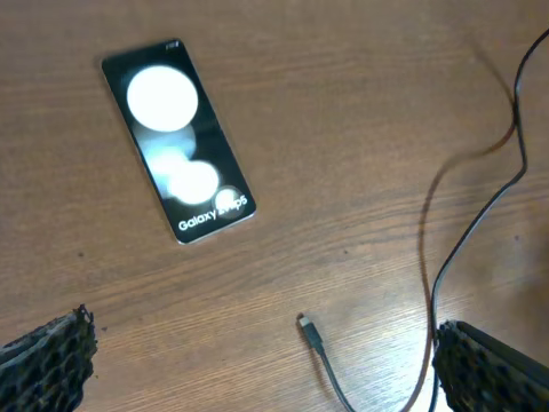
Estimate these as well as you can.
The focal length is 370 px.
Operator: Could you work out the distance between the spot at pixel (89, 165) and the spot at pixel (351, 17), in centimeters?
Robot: 28.7 centimeters.
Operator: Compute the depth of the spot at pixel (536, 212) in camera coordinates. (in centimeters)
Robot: 40.2 centimeters.
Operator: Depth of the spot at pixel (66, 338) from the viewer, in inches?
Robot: 3.3 inches.
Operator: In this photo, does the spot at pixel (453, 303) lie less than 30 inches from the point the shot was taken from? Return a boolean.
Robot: True
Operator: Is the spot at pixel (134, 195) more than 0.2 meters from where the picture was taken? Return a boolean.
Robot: True
